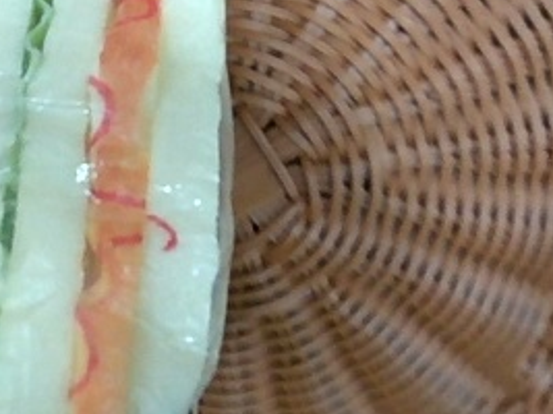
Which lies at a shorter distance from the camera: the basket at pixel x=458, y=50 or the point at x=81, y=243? point at x=81, y=243
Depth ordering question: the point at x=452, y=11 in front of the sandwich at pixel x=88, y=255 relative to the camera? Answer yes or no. no
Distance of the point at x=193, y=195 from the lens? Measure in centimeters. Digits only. 13.9
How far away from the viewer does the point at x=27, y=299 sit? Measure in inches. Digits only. 5.0
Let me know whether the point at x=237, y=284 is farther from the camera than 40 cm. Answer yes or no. no
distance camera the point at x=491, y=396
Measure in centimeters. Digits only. 25.1
